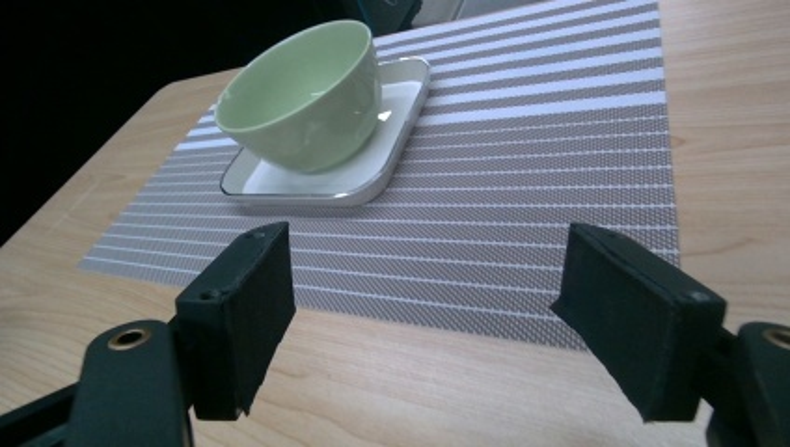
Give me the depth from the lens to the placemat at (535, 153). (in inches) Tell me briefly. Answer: The placemat at (535, 153) sits 9.4 in from the camera.
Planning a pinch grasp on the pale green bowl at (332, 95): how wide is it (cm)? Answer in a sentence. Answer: Measured across, the pale green bowl at (332, 95) comes to 10.2 cm.
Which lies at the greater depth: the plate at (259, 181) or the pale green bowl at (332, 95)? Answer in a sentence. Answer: Measured from the camera, the farther of the plate at (259, 181) and the pale green bowl at (332, 95) is the plate.
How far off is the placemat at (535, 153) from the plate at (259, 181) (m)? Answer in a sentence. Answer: A string stretched from the plate at (259, 181) to the placemat at (535, 153) would measure 0.212 m.
